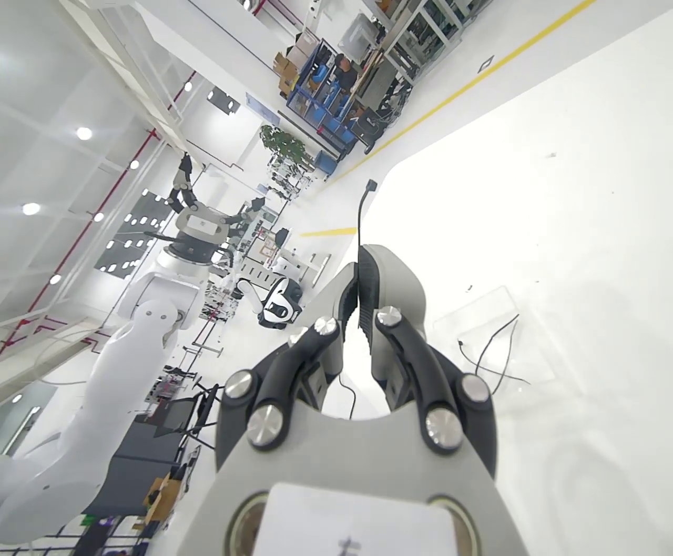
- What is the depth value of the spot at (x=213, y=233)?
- 0.39 m or so.
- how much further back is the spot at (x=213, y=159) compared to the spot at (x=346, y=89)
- The spot at (x=213, y=159) sits 2.34 m further back.
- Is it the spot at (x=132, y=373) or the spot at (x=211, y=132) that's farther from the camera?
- The farther one is the spot at (x=211, y=132).
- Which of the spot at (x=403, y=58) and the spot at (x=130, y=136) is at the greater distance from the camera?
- The spot at (x=130, y=136) sits farther back.
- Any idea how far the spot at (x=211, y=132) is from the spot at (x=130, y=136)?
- roughly 1.69 m
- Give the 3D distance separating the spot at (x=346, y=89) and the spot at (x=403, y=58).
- roughly 0.96 m
